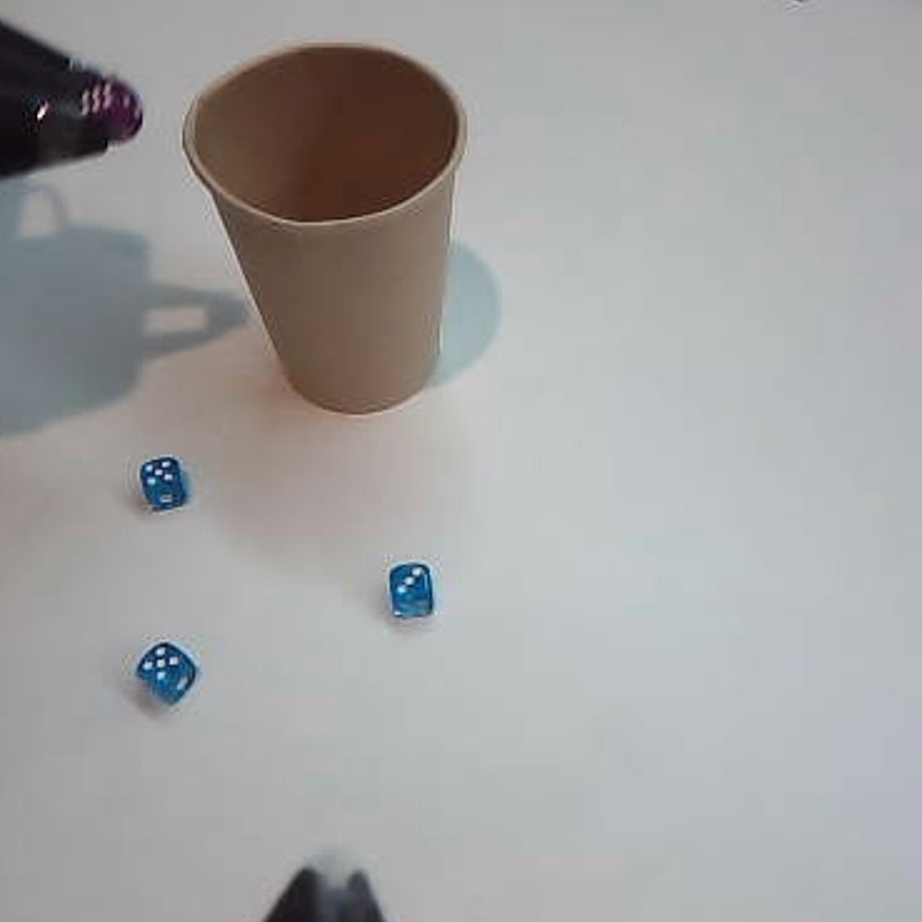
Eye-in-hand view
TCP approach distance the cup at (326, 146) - 281 mm
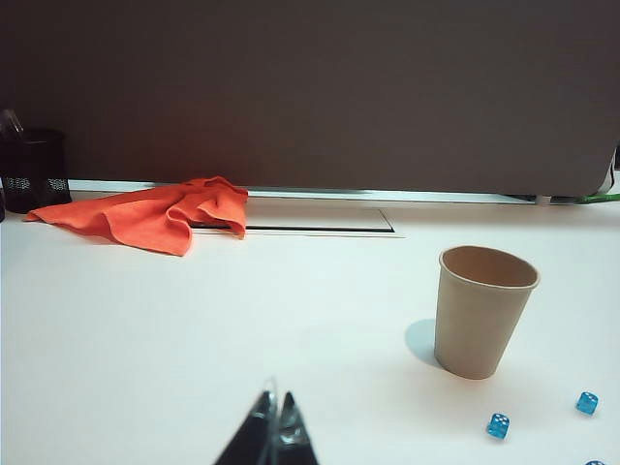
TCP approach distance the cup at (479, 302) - 201 mm
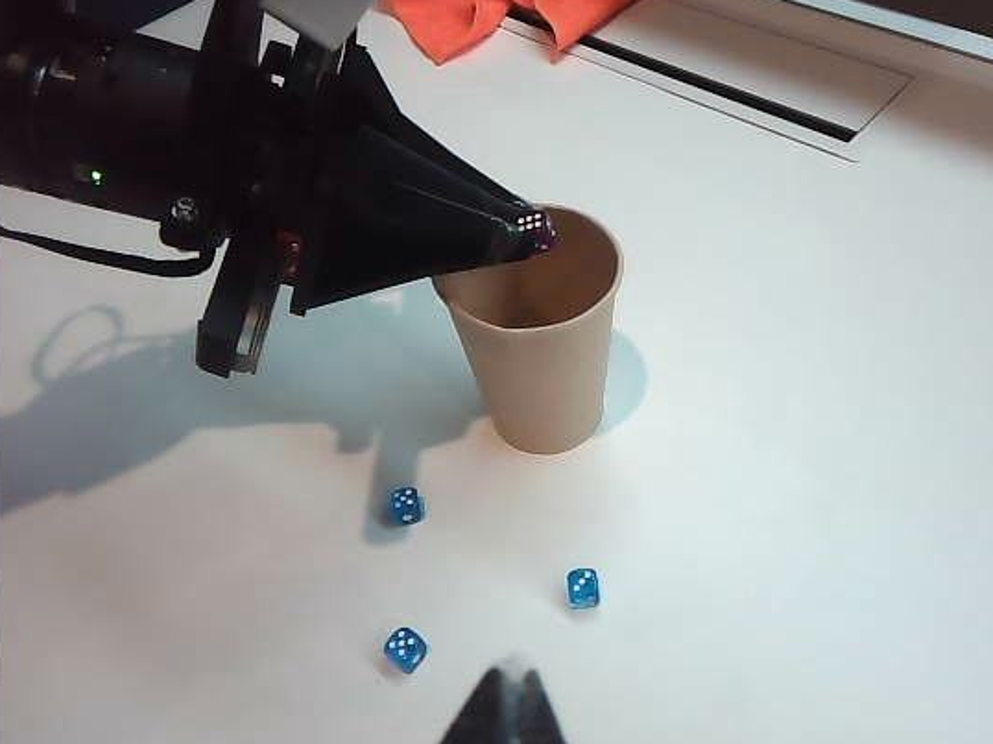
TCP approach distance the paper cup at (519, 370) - 211 mm
